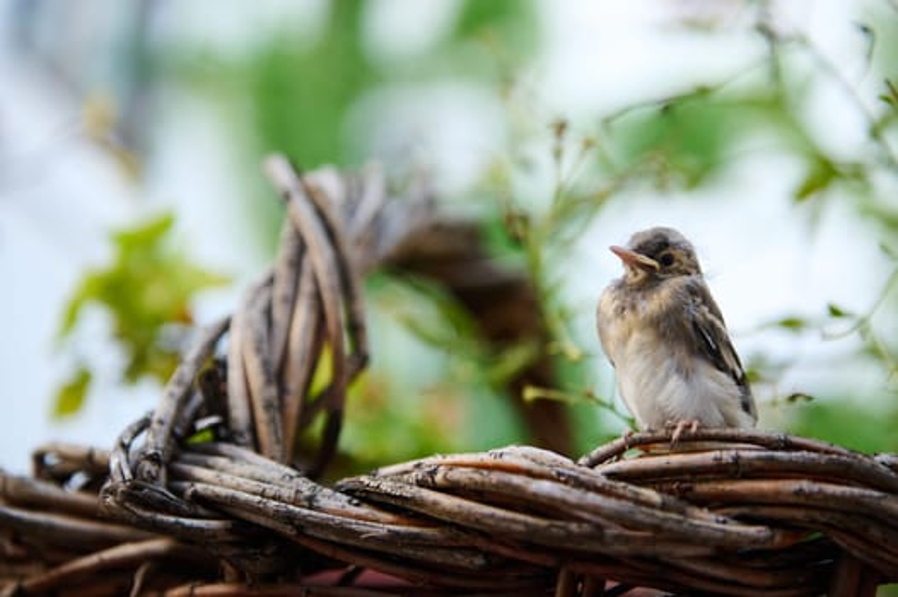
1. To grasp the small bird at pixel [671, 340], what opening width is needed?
4.0 cm
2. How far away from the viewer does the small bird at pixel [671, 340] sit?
55.8 cm
